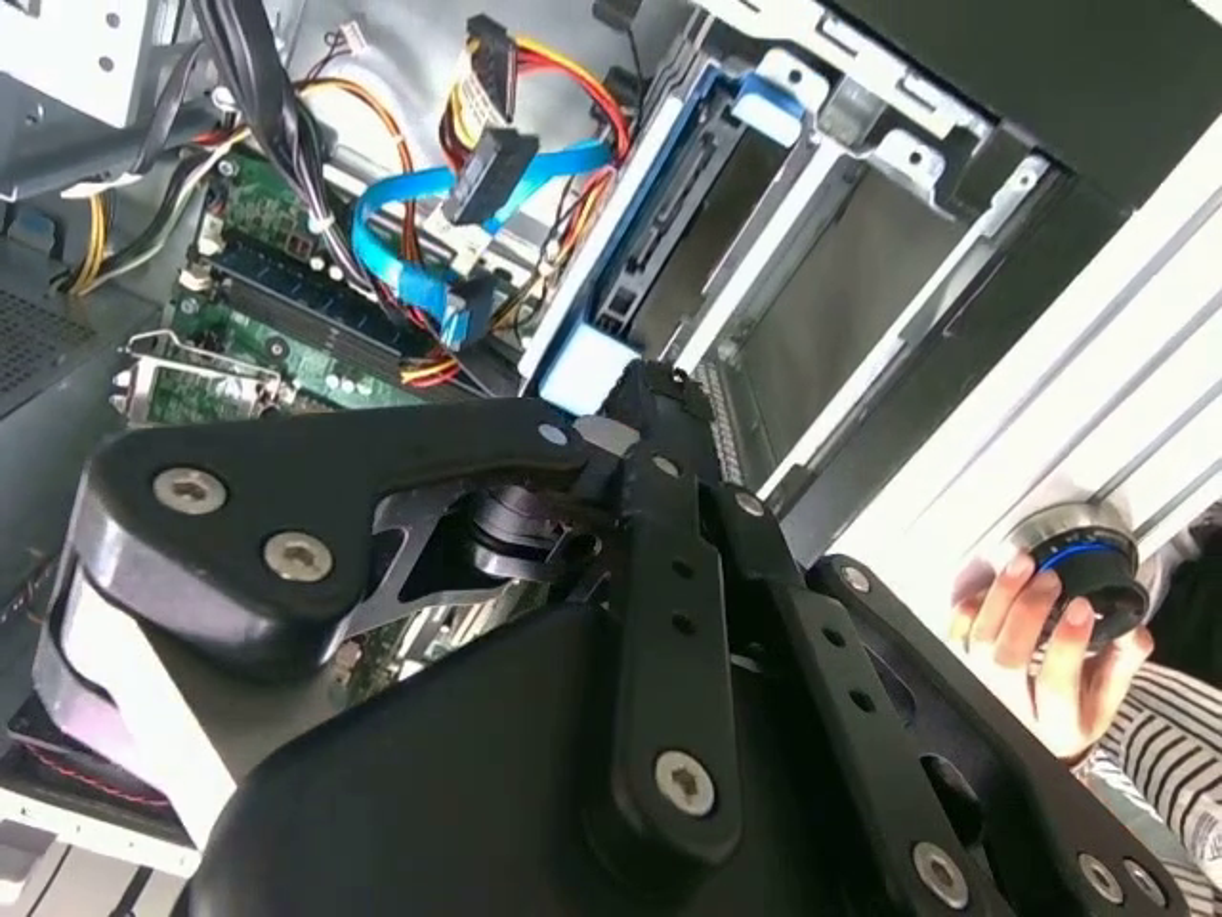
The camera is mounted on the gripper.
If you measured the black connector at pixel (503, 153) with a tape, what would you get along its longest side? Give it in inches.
0.9 inches
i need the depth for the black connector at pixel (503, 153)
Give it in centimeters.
16.3 centimeters
